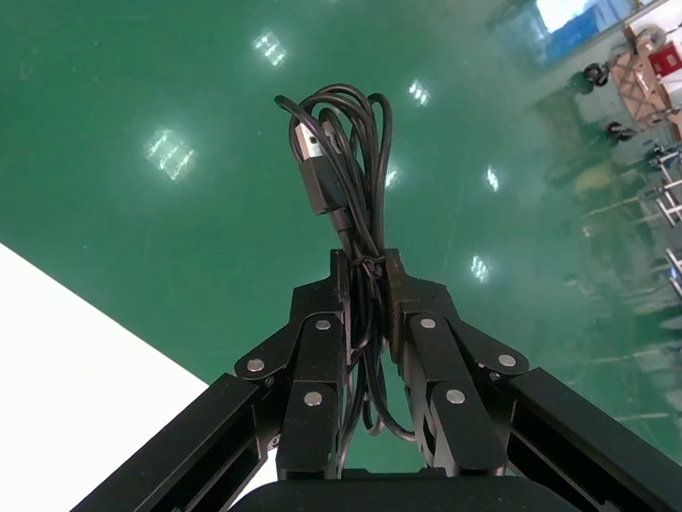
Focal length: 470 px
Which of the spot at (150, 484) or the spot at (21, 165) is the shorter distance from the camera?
The spot at (150, 484)
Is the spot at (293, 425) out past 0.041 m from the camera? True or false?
True
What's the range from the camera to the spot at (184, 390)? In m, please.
0.43 m
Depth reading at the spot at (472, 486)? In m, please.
0.06 m
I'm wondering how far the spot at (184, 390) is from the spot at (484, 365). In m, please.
0.38 m
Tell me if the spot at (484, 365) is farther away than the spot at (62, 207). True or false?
False
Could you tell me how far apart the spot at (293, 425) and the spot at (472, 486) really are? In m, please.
0.03 m
